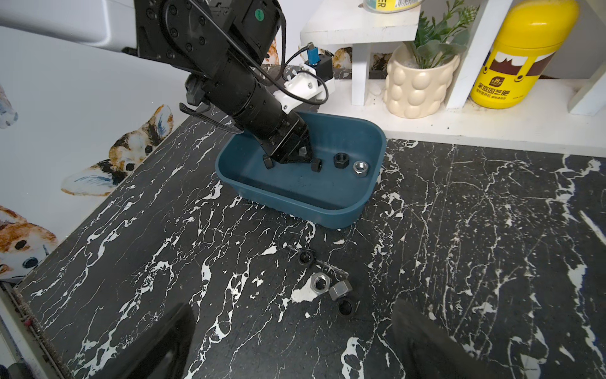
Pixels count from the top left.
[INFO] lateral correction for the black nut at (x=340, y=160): 3.0 inches to the right
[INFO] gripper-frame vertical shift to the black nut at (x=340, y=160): 1.2 inches down
